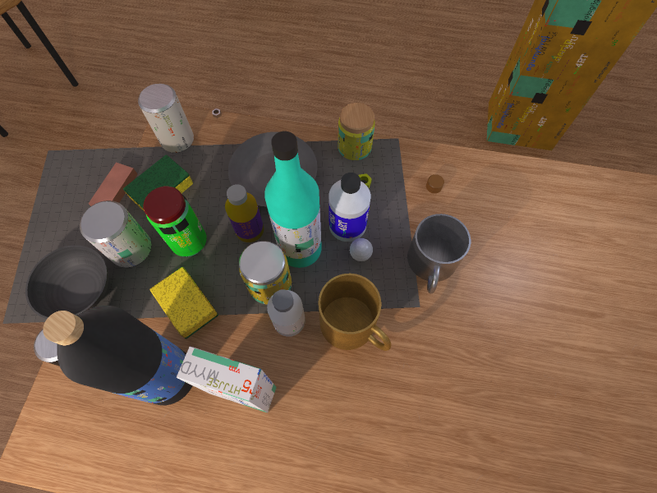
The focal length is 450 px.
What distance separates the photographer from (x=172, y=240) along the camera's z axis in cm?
72.6

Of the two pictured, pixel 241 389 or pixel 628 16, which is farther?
pixel 628 16

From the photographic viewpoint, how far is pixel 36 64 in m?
2.182

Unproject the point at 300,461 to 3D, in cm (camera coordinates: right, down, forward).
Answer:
(-4.1, 31.3, 66.1)

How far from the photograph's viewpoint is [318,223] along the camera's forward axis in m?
0.683

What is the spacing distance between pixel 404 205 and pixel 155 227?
43.1 cm

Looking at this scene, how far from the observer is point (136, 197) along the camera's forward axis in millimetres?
806

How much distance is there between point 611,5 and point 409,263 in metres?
1.167

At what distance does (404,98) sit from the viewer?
2.085 m

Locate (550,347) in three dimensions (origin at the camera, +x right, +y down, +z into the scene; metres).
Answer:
(0.357, 0.162, 0.727)

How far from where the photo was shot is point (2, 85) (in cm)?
212.7

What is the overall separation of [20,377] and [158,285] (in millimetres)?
1219

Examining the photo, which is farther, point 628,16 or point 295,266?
point 628,16

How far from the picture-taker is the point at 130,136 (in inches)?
78.80

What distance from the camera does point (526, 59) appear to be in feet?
5.167

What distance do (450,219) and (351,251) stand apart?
0.561 ft

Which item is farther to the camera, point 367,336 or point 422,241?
point 422,241
